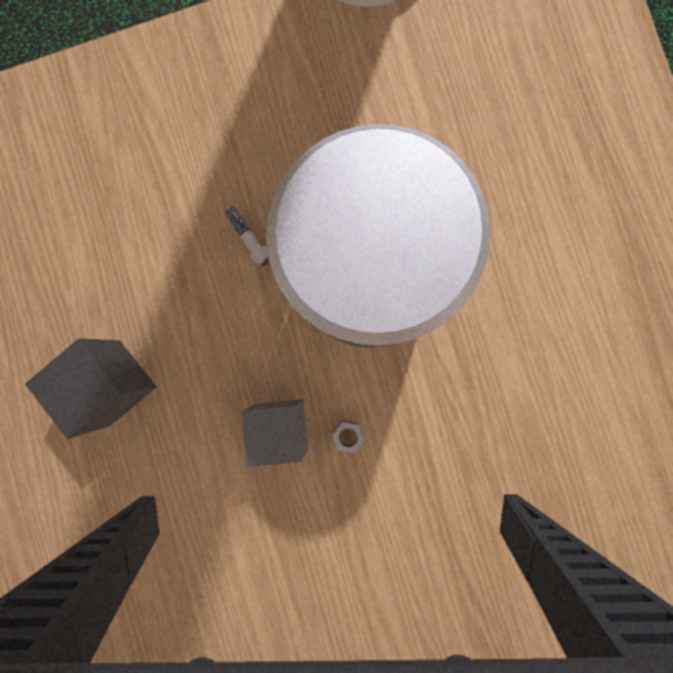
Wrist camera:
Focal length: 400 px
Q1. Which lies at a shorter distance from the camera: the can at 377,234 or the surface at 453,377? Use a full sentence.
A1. Looking at the can at 377,234 and the surface at 453,377, what sits nearer the lens is the can at 377,234.

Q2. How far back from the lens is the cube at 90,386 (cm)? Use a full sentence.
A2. In this image, the depth of the cube at 90,386 is roughly 20.7 cm.

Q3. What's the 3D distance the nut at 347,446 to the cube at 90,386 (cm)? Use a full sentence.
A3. Between the nut at 347,446 and the cube at 90,386, the distance is 14.0 cm.

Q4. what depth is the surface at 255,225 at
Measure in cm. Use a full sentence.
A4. In camera coordinates, the surface at 255,225 has a depth of 24.4 cm.

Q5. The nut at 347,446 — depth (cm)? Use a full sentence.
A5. Looking through the camera, the nut at 347,446 is about 23.0 cm away.

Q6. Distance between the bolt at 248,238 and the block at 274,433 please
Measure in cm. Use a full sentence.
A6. The direct distance between the bolt at 248,238 and the block at 274,433 works out to 11.1 cm.

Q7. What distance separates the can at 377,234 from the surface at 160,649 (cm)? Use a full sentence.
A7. A straight line from the can at 377,234 to the surface at 160,649 would be 26.9 cm long.

